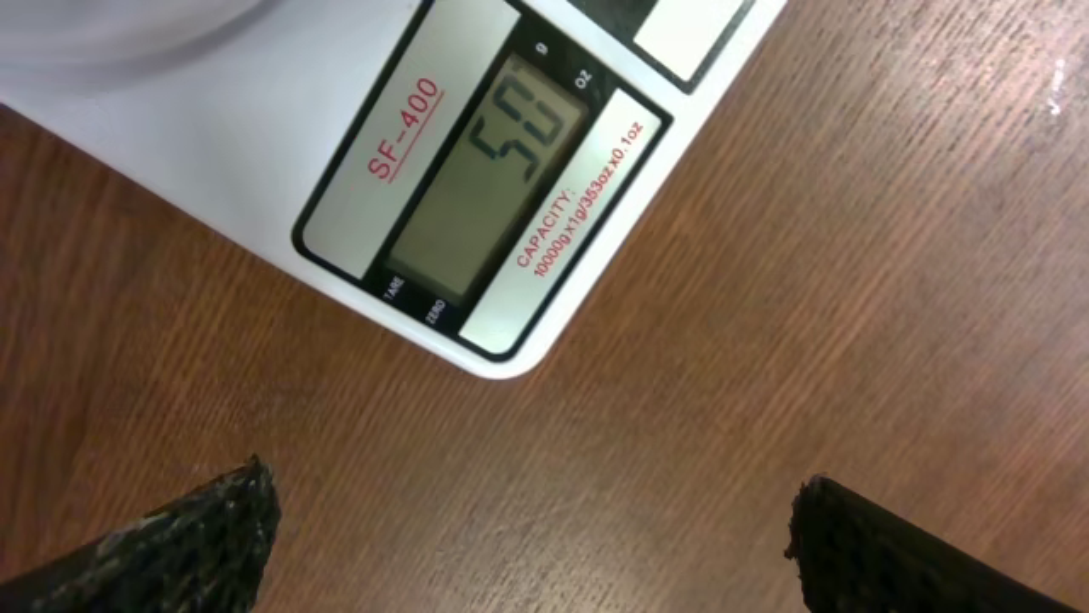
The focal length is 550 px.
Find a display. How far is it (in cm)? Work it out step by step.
Position in the image: (504, 155)
Edges: (424, 285), (551, 80)
Size in the image = √((551 - 424)² + (285 - 80)²) = 241 px
True size ≈ 5.1 cm
Depth = focal length × true size / size in the image = 550 × 5.1 / 241 = 11.6 cm
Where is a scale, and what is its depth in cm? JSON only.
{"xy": [429, 147], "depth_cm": 11.5}
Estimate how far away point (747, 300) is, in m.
0.146
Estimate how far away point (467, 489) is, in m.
0.155
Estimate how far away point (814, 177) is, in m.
0.140
